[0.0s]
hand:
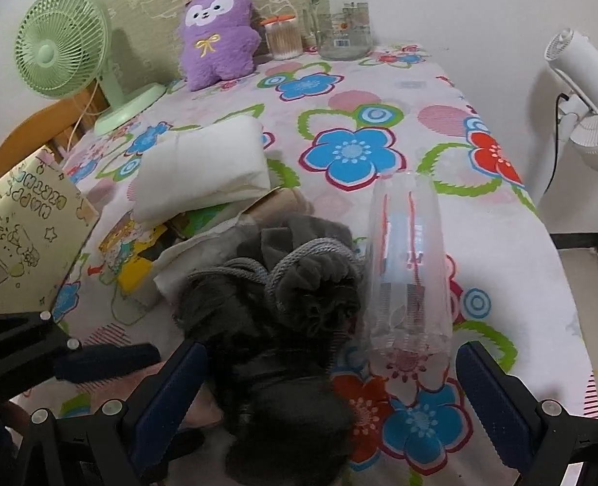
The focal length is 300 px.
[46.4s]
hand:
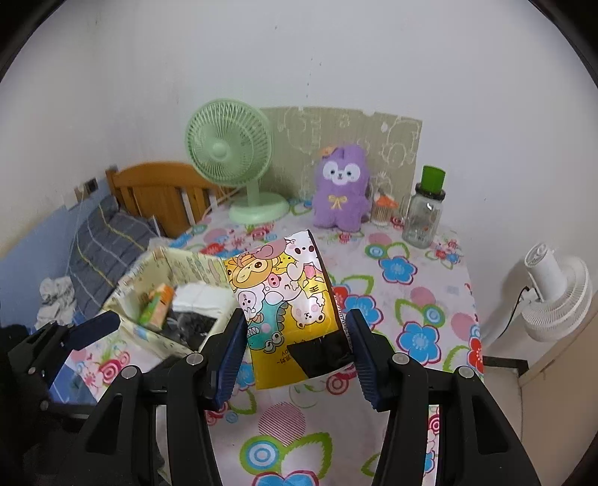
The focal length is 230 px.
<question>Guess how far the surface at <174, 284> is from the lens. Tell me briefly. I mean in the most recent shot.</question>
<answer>About 15.2 inches from the camera.</answer>
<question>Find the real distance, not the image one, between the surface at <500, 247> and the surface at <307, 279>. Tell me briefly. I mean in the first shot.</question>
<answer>Approximately 4.4 inches.</answer>
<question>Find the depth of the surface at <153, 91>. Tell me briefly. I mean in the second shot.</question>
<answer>Looks like 23.8 inches.</answer>
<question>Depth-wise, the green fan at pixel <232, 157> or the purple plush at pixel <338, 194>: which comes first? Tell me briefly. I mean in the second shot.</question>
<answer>The green fan is nearer.</answer>
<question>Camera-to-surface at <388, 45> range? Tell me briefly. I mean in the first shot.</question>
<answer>About 16.5 inches.</answer>
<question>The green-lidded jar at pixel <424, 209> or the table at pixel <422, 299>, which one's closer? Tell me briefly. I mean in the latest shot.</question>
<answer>Should be the table.</answer>
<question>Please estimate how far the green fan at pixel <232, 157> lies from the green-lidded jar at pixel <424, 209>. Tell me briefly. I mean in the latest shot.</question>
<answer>Somewhere around 16.8 inches.</answer>
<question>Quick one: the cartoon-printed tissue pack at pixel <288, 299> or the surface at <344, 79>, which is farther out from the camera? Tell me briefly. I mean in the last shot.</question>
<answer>My answer is the surface at <344, 79>.</answer>
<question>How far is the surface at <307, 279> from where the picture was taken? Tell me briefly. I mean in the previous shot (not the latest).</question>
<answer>That's 4.5 inches.</answer>
